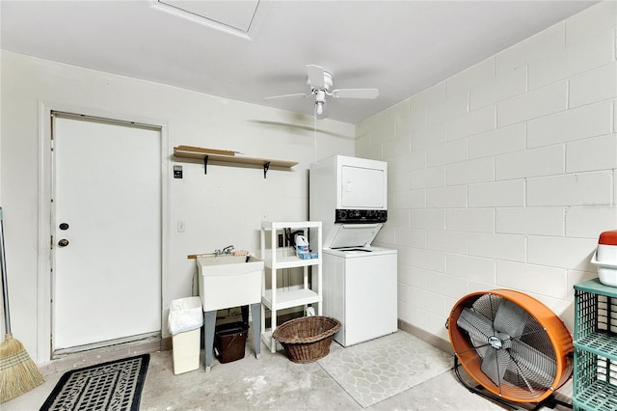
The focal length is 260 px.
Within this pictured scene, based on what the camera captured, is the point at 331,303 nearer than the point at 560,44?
No

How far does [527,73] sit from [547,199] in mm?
898

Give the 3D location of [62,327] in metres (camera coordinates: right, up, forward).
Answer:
(-2.08, -1.03, 2.20)

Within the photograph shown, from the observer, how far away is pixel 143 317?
2463mm

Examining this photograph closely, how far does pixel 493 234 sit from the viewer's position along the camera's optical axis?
6.66 feet

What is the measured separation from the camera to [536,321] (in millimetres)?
1534

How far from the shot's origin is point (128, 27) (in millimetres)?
1739

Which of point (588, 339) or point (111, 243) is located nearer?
point (588, 339)

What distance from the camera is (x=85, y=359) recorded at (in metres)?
2.16

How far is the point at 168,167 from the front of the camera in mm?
2504

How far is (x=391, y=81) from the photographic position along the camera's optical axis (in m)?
2.43

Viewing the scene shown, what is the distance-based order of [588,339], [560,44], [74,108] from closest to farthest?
[588,339] → [560,44] → [74,108]

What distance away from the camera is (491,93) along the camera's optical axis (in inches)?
81.0

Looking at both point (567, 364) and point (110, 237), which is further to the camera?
point (110, 237)

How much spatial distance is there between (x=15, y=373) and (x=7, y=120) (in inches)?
72.6

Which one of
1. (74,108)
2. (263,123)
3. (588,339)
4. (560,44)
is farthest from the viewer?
(263,123)

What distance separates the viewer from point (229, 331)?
90.7 inches

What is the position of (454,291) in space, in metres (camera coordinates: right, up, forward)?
(1.30, -0.77, 2.31)

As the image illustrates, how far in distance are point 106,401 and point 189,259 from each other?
3.79 feet

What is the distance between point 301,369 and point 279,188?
71.7 inches

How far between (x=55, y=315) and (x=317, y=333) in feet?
7.37

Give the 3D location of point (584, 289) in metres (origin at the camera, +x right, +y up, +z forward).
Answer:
(1.45, -0.44, 1.36)

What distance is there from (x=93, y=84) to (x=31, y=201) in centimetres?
108
